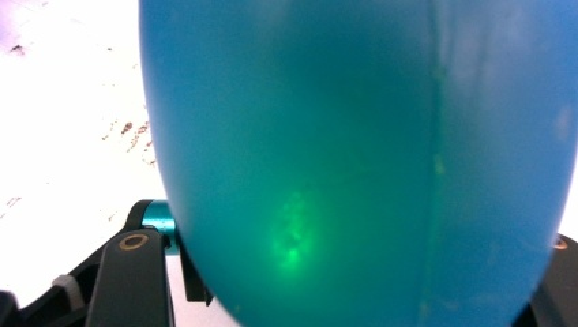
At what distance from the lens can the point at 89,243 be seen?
0.577 ft

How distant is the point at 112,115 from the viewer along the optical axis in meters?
0.22

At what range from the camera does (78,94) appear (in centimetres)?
22.7

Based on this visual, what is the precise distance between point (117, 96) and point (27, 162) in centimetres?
7.4

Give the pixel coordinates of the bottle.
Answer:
(355, 156)

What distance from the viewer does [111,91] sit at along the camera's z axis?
0.752 ft

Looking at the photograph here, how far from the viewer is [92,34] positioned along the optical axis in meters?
0.26

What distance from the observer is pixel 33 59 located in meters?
0.24

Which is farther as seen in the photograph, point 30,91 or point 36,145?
point 30,91

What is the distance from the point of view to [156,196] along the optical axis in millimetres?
191

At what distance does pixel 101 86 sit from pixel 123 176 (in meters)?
0.09

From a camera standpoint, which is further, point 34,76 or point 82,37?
point 82,37

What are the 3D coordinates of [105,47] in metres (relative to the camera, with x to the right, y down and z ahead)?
(-0.156, -0.099, 0.251)

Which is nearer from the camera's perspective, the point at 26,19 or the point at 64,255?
the point at 64,255

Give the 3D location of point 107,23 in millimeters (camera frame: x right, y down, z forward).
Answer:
(-164, -126, 265)

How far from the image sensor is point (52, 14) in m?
0.27

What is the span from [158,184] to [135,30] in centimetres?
15.6

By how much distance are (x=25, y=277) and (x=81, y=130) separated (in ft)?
0.33
